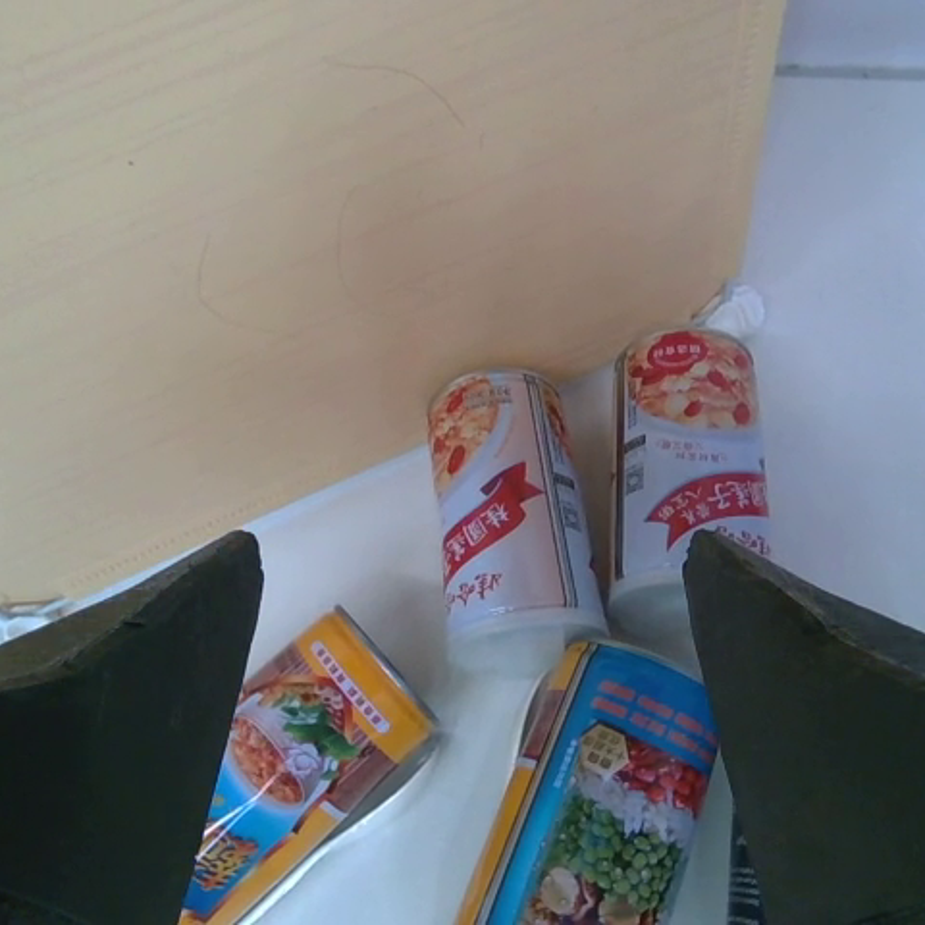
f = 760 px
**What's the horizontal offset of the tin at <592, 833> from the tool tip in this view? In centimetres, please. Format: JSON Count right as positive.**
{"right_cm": 3.8}

